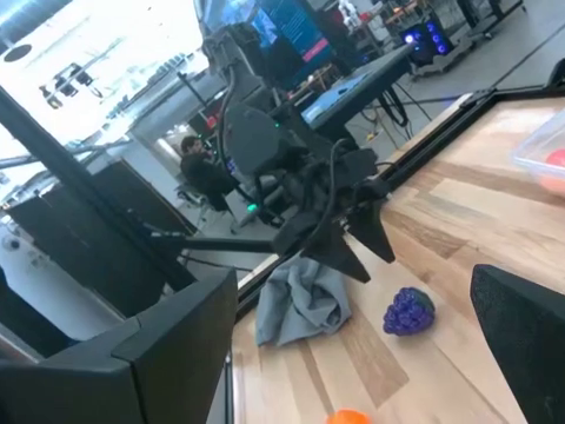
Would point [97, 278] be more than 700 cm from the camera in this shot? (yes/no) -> no
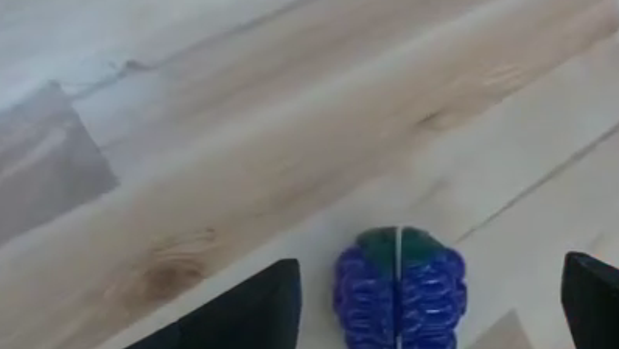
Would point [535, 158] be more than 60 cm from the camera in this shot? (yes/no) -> no
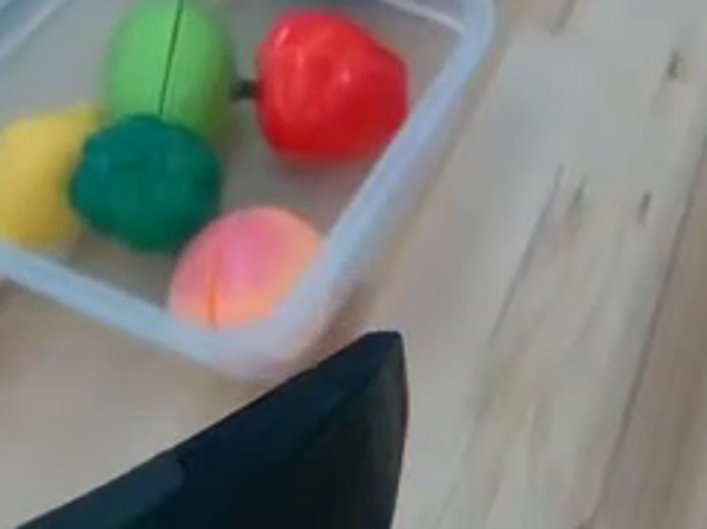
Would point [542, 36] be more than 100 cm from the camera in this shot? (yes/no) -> no
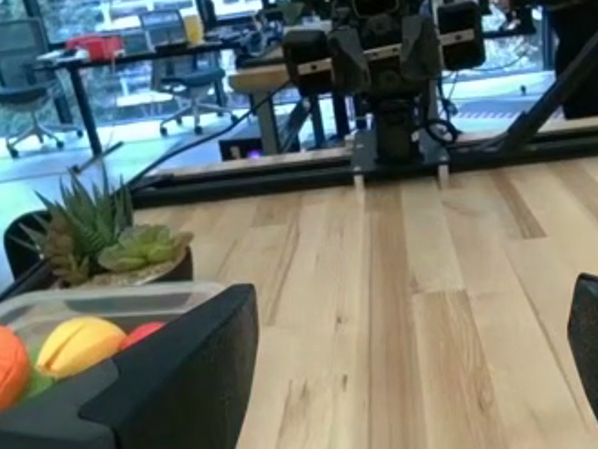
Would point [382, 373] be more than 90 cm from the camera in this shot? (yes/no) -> no
